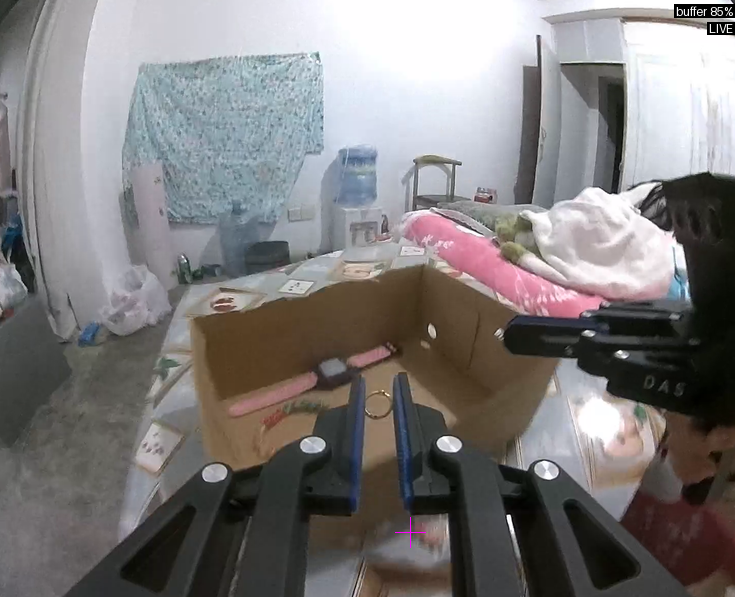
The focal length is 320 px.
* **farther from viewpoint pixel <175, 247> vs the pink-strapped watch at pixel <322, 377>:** pixel <175, 247>
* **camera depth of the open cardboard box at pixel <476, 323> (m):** 0.341
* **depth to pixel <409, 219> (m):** 0.936
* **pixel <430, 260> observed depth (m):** 0.676
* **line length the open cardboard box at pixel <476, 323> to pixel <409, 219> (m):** 0.653
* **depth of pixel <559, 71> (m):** 2.021
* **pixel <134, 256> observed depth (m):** 1.545
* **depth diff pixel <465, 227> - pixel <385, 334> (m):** 0.437
